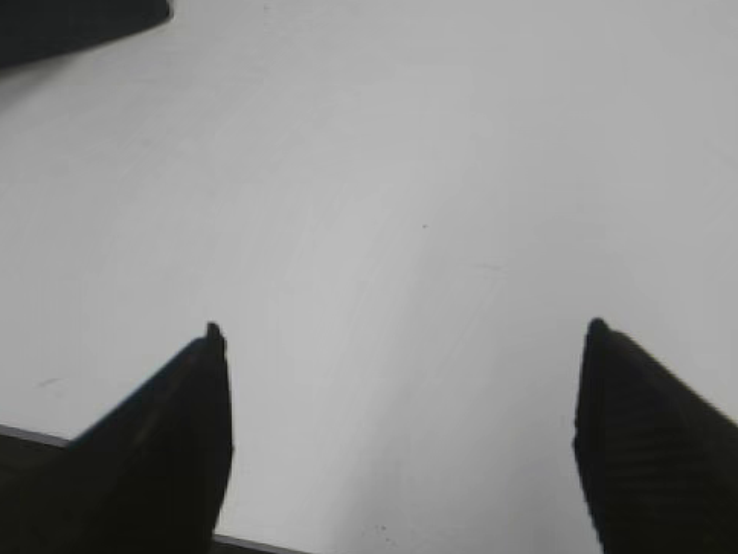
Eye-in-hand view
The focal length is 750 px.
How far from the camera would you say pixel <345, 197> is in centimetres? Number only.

40.3

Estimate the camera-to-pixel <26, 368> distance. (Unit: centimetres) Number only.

35.4

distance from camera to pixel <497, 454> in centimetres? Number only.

33.0

